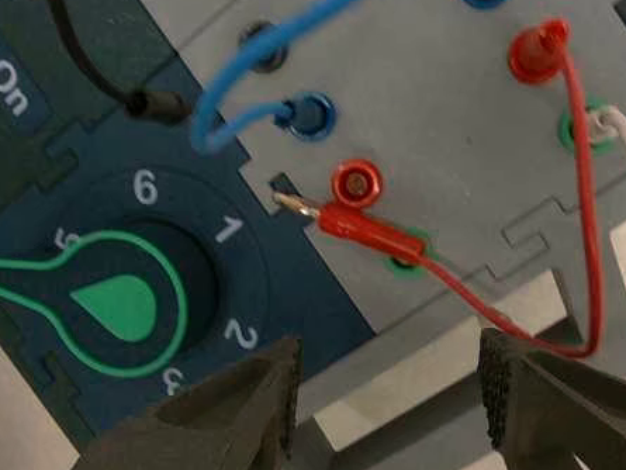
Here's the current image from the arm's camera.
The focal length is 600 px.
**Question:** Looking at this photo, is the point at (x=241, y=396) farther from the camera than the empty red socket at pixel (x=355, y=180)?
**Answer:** No.

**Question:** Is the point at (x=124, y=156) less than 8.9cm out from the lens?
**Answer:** No.

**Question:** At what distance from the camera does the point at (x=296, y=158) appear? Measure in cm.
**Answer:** 16.8

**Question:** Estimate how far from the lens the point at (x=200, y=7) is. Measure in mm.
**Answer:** 169

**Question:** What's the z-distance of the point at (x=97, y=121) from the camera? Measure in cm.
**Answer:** 18.3

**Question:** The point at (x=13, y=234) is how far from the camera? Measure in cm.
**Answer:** 19.6

